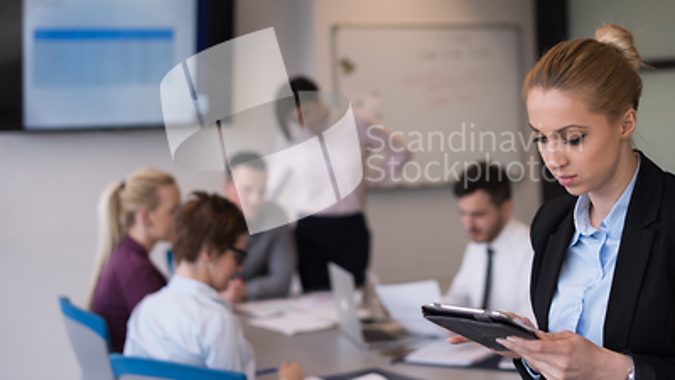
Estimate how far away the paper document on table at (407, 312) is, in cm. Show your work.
Edges: (376, 293), (441, 293)
Real size ~ 21.4 cm
Size in pixels = 441 - 376 = 65 px
Focal length ~ 770 px
Distance = focal length * real size / size in pixels = 770 * 21.4 / 65 = 253.5 cm
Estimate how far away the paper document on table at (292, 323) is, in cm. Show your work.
Edges: (249, 320), (336, 323)
Real size ~ 32.0 cm
Size in pixels = sqrt((336 - 249)**2 + (323 - 320)**2) = 87 px
Distance = focal length * real size / size in pixels = 770 * 32.0 / 87 = 283.2 cm
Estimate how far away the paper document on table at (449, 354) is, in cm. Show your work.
Edges: (414, 350), (491, 355)
Real size ~ 22.9 cm
Size in pixels = sqrt((491 - 414)**2 + (355 - 350)**2) = 77 px
Distance = focal length * real size / size in pixels = 770 * 22.9 / 77 = 229.0 cm
